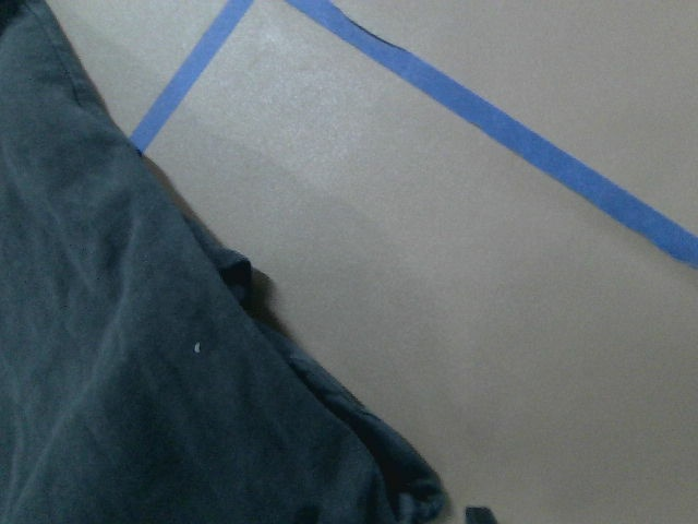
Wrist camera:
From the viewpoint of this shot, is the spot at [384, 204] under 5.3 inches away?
no
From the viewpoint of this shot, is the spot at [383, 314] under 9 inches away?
yes
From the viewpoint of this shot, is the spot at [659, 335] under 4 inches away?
no
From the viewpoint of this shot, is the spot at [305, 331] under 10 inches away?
yes
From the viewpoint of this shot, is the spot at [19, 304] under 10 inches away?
yes
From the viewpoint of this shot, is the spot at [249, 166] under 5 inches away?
no
